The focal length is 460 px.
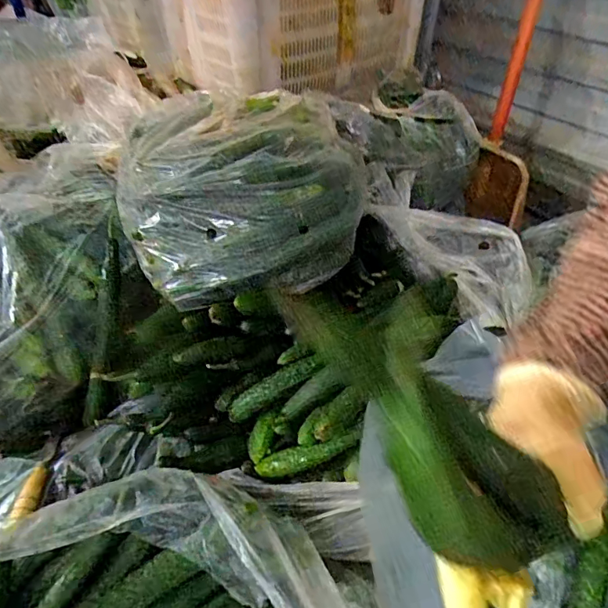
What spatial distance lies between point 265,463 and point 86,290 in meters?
0.332

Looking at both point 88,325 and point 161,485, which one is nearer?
point 161,485

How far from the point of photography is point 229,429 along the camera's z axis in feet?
2.013

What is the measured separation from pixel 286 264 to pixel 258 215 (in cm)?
7.4

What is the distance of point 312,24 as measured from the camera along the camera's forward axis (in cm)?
93.3

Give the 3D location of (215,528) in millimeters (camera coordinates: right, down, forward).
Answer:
(-89, 226, 464)

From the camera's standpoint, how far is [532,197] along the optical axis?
46.01 inches

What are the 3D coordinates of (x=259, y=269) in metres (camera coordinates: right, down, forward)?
(-0.057, -0.045, 0.594)

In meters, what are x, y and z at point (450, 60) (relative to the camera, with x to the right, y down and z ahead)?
(0.416, -0.689, 1.304)

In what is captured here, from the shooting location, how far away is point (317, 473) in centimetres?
56.0

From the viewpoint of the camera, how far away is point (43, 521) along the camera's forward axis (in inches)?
16.60

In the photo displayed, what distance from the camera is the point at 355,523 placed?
1.758 ft

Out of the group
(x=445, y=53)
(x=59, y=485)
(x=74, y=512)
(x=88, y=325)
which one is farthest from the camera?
(x=445, y=53)

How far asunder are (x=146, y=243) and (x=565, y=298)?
492 mm

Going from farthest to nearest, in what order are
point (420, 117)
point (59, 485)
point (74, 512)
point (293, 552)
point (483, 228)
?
point (420, 117) → point (483, 228) → point (59, 485) → point (293, 552) → point (74, 512)

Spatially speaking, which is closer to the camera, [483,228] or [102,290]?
[102,290]

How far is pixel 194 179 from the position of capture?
58.8 centimetres

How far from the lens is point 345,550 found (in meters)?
0.544

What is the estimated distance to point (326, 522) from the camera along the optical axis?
53.9 centimetres

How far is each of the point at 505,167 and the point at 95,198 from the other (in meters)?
0.927

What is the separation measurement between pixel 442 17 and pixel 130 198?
103.7cm

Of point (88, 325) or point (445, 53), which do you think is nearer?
point (88, 325)

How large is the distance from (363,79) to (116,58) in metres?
0.589
